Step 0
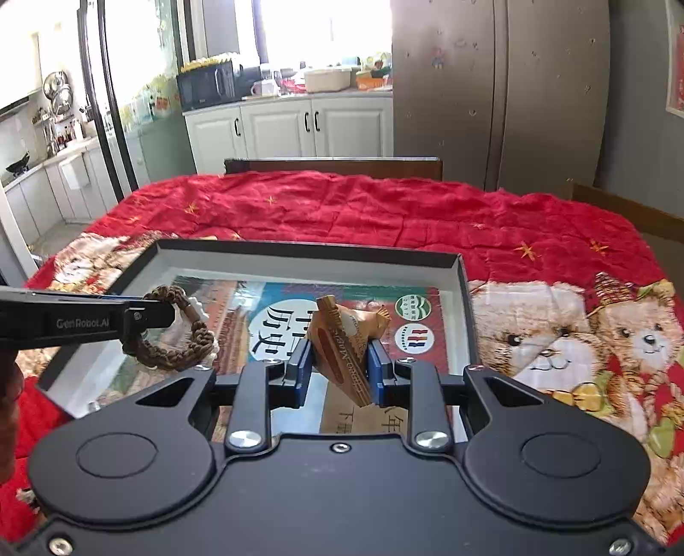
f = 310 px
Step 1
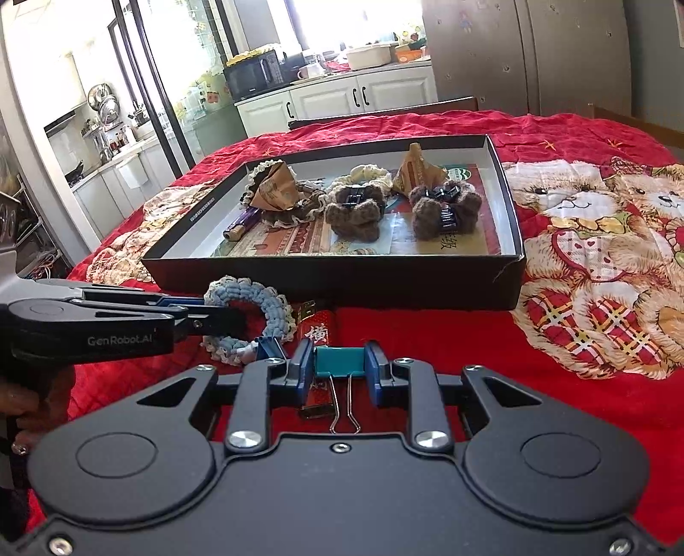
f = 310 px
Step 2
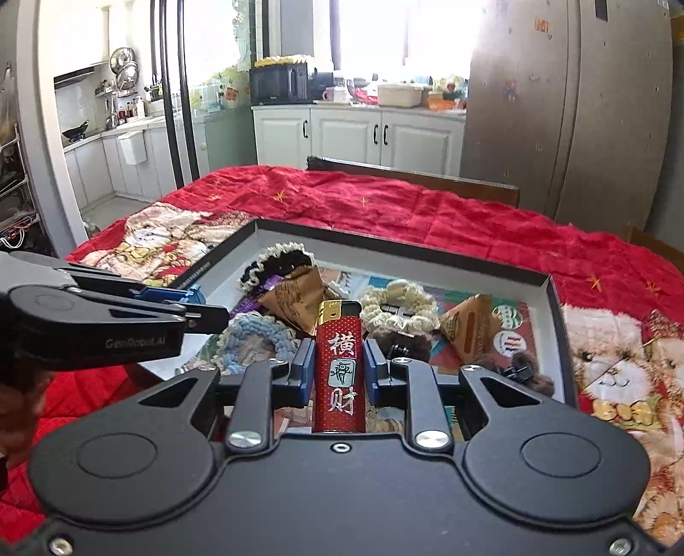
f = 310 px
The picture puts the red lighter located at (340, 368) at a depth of 13.0cm.
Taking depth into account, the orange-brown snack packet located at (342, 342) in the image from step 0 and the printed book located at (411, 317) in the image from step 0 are 13.5cm apart.
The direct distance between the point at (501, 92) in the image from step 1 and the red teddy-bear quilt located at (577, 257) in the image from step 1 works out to 121.8cm.
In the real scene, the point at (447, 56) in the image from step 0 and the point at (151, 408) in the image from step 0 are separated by 128.6cm, point to point.
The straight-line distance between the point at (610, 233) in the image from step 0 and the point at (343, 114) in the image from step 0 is 146.4cm.
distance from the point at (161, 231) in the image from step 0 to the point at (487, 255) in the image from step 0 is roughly 43.7cm
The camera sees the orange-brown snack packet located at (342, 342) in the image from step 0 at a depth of 12.6cm.
